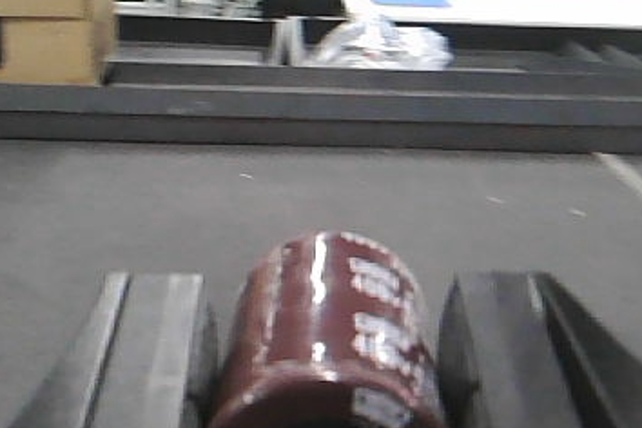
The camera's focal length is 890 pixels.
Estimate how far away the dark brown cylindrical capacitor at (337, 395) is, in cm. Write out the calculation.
Physical size ≈ 2.5 cm
Opposite edges: (214, 395), (437, 395)
Apparent size = 437 - 214 = 223 px
Distance from the camera = focal length × physical size / apparent size = 890 × 2.5 / 223 = 10.0 cm
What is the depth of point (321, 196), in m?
1.004
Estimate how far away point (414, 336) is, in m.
0.119
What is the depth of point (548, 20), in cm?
215.8
